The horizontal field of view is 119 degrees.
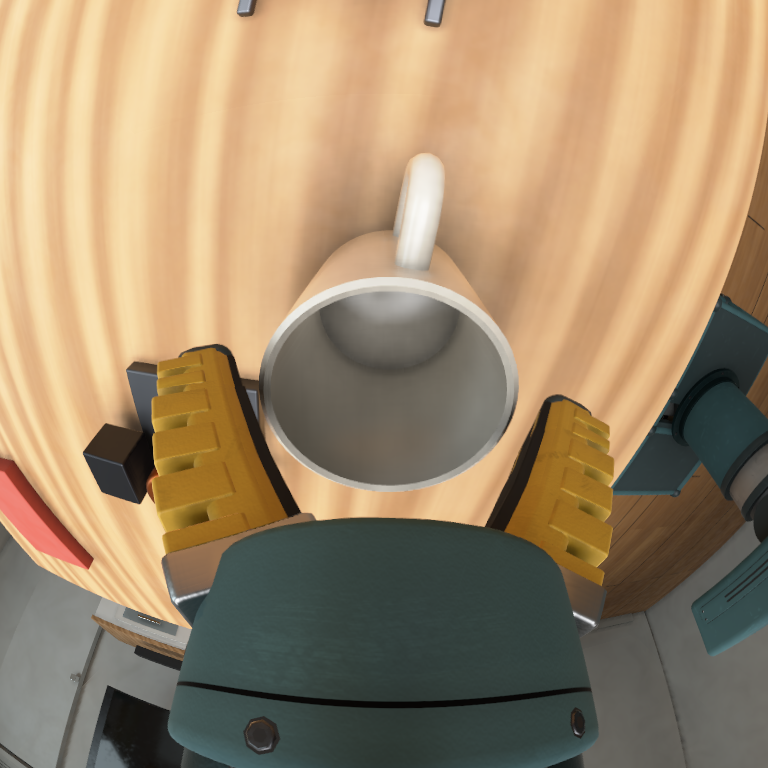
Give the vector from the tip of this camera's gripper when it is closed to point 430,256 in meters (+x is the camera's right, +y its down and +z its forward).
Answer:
(0.012, -0.048, -0.013)

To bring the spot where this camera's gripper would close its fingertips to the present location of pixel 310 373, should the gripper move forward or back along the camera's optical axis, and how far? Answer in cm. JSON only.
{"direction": "forward", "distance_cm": 4.6}

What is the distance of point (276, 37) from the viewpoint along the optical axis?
11.5cm

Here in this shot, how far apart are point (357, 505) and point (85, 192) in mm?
300

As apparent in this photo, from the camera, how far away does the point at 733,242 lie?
15.5cm

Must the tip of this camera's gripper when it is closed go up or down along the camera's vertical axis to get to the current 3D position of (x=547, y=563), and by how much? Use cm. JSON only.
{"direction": "down", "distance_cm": 1.7}

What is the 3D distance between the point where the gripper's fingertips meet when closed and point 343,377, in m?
0.075

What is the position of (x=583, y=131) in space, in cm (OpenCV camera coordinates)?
(10.0, -12.7, 13.7)

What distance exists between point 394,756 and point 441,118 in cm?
19.9

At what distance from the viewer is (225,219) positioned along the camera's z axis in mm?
168

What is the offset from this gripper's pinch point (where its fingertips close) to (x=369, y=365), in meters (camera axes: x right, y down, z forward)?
(-0.010, -0.020, 0.091)

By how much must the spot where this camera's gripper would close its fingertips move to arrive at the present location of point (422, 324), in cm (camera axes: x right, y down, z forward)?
(1.9, -4.2, 7.6)

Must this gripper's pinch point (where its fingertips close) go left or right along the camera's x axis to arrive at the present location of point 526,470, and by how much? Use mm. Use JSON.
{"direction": "right", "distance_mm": 34}

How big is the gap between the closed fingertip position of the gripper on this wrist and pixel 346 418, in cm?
5.2

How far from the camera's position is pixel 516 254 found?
17.7cm

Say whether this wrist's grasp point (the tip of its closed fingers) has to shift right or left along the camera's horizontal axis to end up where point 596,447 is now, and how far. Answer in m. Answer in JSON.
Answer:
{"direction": "right", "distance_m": 0.061}

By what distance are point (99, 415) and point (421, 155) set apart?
0.305m

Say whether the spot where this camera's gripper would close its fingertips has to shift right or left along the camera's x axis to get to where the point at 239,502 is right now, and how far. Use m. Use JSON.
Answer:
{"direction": "left", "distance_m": 0.028}

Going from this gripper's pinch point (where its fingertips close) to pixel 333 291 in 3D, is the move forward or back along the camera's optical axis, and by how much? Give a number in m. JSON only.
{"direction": "back", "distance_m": 0.020}

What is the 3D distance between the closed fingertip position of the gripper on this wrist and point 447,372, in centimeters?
7.3
